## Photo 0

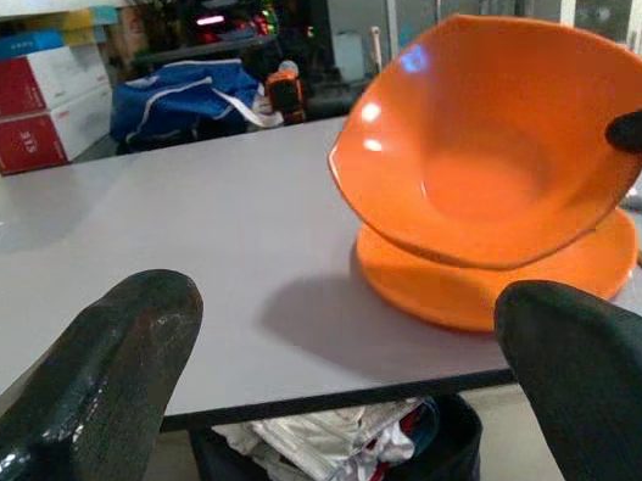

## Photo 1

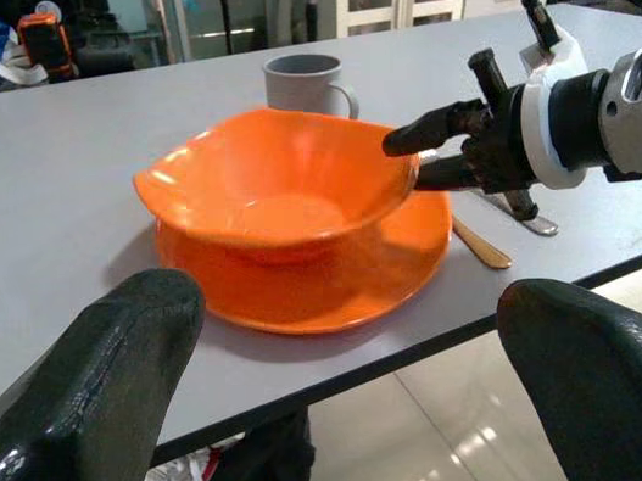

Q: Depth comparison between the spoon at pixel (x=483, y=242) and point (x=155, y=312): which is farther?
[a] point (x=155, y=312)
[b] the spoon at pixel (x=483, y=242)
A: b
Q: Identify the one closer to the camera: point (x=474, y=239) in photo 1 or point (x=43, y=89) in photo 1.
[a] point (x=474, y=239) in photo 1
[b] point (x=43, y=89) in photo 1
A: a
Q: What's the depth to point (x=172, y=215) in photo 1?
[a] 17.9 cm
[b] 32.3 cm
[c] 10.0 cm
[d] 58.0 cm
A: b
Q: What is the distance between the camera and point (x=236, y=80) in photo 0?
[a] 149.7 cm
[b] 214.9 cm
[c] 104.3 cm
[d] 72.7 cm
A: c
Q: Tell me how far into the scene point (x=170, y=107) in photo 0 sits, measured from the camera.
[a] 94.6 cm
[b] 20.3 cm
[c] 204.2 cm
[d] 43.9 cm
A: a
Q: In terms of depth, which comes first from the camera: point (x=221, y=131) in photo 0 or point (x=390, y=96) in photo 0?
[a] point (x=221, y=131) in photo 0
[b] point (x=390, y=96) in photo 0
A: b
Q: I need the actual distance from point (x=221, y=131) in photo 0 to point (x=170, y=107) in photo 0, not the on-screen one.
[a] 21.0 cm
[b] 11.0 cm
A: b
